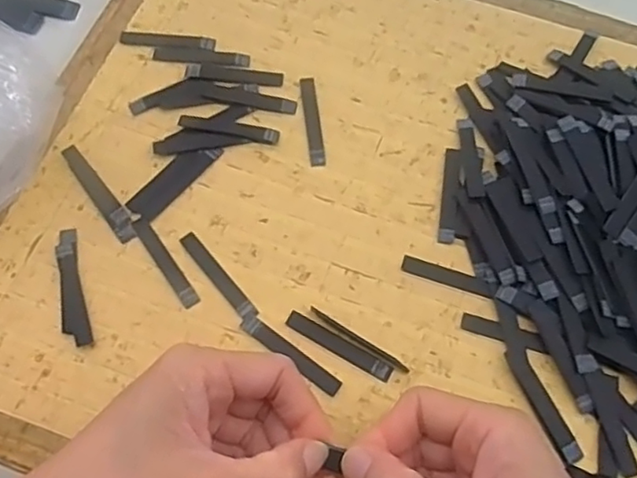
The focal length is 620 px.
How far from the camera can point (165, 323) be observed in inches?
12.95

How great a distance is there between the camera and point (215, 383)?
25.0 centimetres

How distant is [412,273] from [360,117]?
0.346 ft

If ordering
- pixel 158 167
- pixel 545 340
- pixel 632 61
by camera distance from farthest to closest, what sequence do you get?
pixel 632 61
pixel 158 167
pixel 545 340

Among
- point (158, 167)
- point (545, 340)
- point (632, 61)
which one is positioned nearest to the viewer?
point (545, 340)

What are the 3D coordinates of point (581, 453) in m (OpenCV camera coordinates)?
(0.130, 0.106, 0.308)

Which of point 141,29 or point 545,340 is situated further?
point 141,29

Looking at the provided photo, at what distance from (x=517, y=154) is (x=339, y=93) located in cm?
11.4

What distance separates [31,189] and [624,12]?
46.6 centimetres

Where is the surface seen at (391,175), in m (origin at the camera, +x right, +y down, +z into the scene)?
(0.043, -0.038, 0.370)

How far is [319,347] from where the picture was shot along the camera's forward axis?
0.327 metres

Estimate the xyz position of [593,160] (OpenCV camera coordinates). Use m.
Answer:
(0.157, -0.045, 0.355)

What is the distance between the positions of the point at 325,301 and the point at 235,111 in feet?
0.438

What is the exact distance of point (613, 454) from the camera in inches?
12.09

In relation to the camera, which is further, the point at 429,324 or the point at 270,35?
the point at 270,35

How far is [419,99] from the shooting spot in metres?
0.392

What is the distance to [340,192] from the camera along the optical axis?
36.4cm

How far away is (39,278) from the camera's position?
33.6cm

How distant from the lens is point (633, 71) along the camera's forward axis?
0.396m

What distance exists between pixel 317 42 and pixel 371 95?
0.177ft

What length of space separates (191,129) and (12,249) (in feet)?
0.399

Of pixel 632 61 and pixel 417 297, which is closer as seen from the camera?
pixel 417 297

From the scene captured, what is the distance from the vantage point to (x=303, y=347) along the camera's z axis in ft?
1.070
